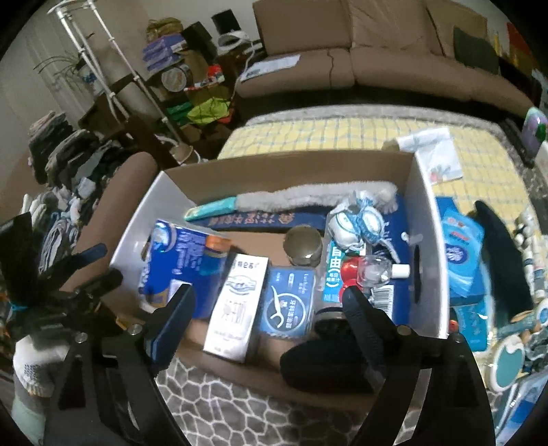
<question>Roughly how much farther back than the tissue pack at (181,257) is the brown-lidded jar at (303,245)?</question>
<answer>48 millimeters</answer>
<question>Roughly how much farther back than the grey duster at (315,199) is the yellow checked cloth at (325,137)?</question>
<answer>140 millimeters</answer>
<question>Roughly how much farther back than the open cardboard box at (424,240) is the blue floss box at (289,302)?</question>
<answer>61 millimeters</answer>
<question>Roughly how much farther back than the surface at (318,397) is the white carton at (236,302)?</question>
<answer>116 millimeters</answer>
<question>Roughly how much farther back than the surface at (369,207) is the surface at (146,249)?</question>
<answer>99 millimeters</answer>
